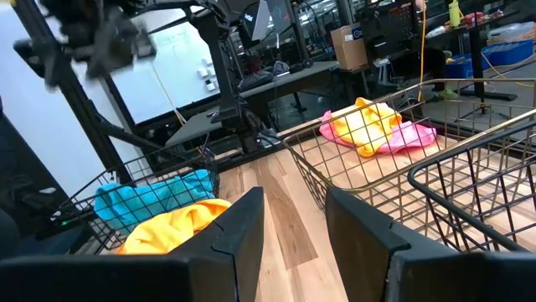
For the fingers to line up with the orange cloth located at column 161, row 234, the hand should shift 203 millimetres to the left.
In the gripper's forward direction, the gap from the tips to the orange cloth located at column 161, row 234 measures 287 millimetres.
According to the wrist camera, the orange cloth located at column 161, row 234 sits relative to the claw's center line at 240 millimetres down.
